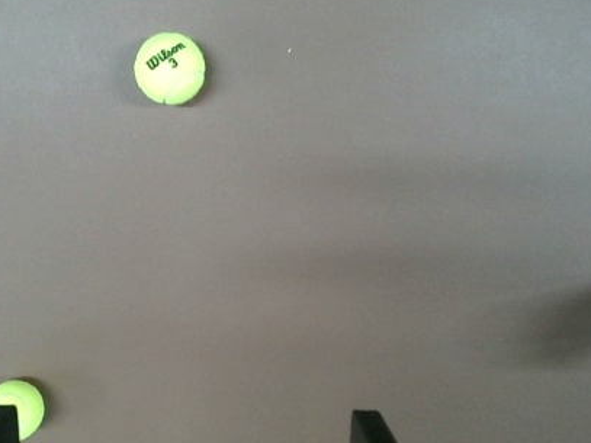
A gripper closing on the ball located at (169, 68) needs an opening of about 0.067 m.
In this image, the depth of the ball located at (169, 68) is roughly 0.528 m.
